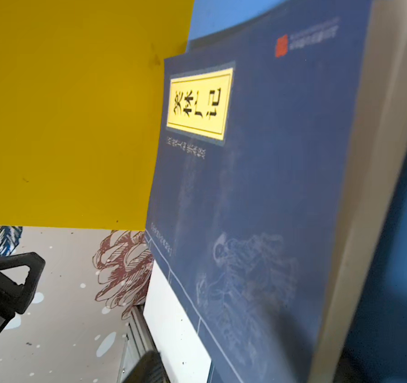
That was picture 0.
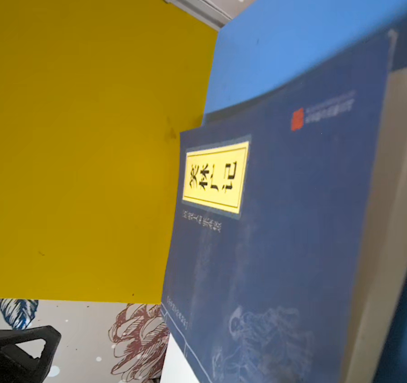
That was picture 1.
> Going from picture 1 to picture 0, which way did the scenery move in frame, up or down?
Up.
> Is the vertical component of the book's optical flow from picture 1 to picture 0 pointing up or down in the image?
Up.
